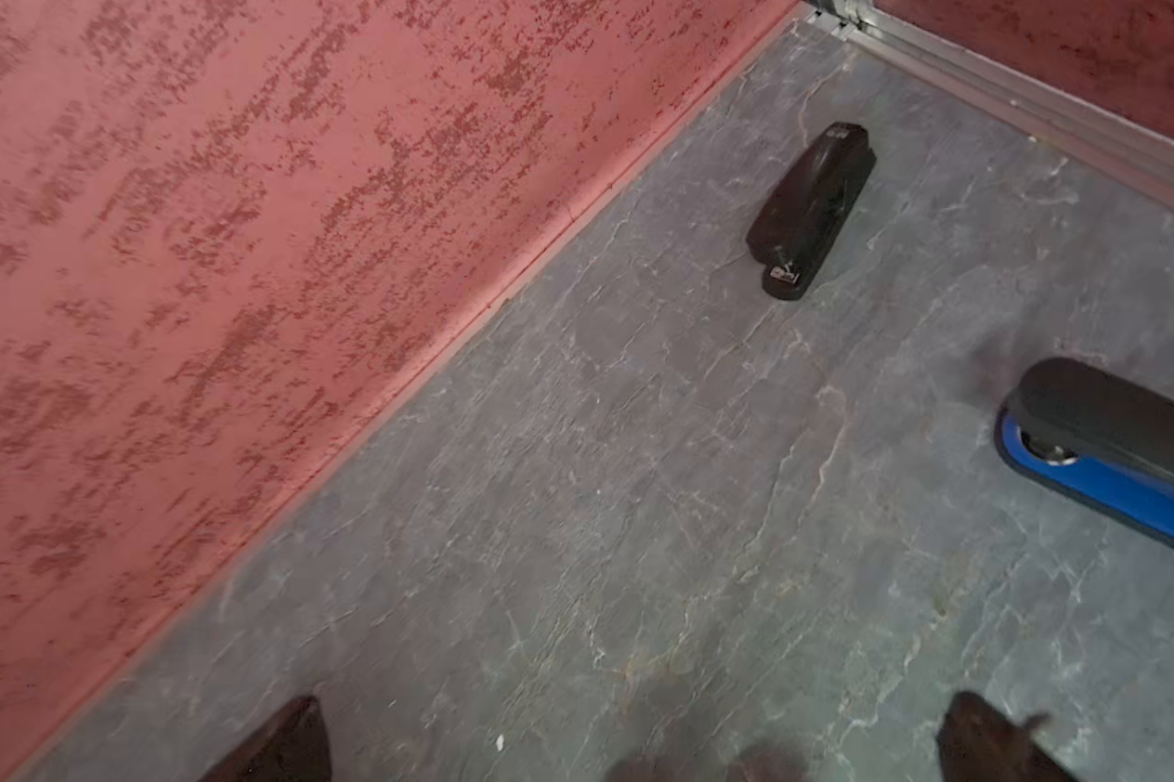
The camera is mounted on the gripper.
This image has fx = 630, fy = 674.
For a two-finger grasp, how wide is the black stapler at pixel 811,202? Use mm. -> ~49 millimeters
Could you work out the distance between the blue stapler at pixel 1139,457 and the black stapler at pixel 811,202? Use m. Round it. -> ~0.21 meters
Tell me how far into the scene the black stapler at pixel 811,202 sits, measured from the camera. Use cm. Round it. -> ~37 centimeters
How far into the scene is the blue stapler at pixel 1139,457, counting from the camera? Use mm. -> ~228 millimeters
